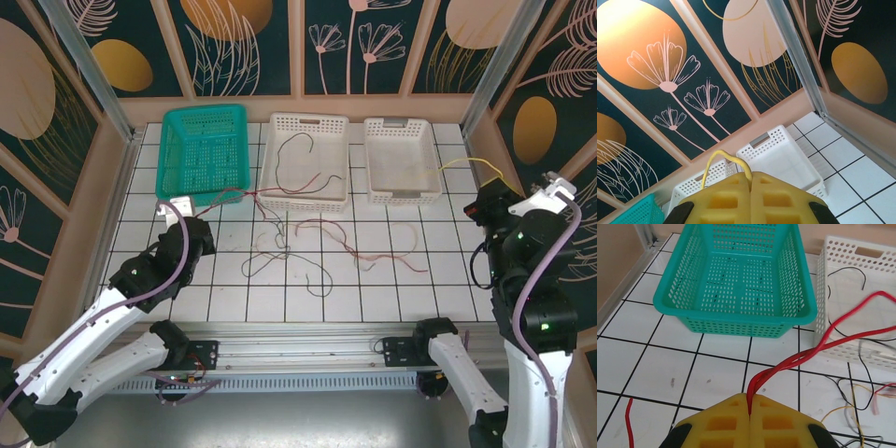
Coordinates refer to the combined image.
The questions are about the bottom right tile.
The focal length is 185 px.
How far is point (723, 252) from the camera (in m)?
0.53
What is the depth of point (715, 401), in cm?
31.0
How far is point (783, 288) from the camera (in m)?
0.43
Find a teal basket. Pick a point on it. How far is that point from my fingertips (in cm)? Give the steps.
Where the fingertips would meet: pixel (748, 404), depth: about 9.4 cm
Teal basket: pixel (737, 284), depth: about 46.4 cm
Forward = object depth - fingertip depth = 46.4 - 9.4 = 37.0 cm
Right of the fingertips: about -2.2 cm
Down from the fingertips: about -16.5 cm
Distance = sqrt(forward^2 + right^2 + down^2) = sqrt(37.0^2 + (-2.2)^2 + (-16.5)^2) = 40.6 cm
